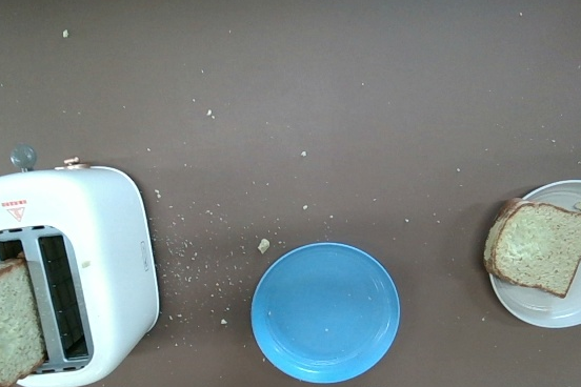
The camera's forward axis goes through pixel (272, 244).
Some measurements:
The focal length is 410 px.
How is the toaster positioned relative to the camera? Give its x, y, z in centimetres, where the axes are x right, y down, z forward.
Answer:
-18.9, -2.5, 38.1
